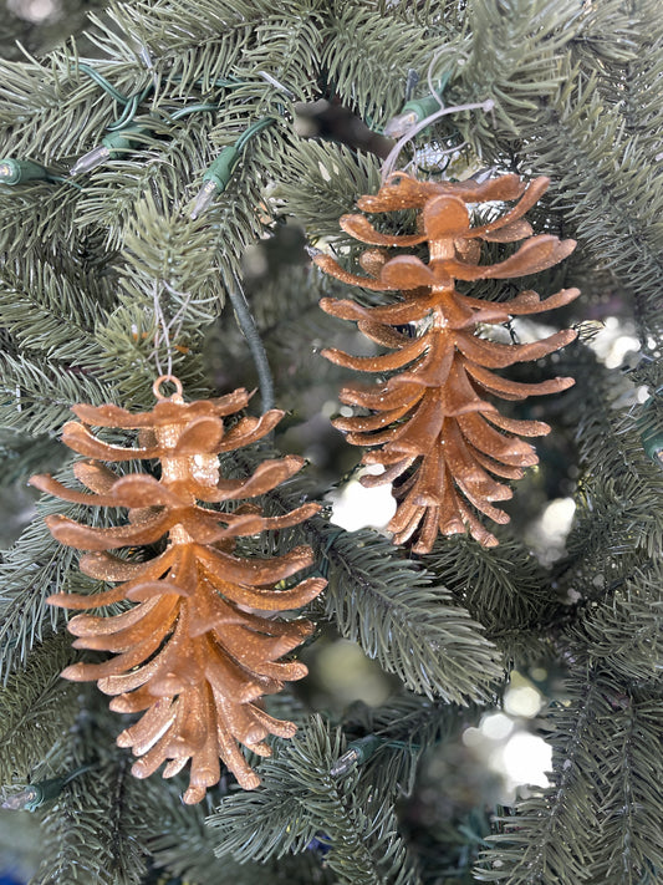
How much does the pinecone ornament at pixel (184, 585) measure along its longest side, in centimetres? 11.2 centimeters.
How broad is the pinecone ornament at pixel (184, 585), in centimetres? 7.2 centimeters.
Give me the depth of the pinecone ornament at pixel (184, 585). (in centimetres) 26.2 centimeters.
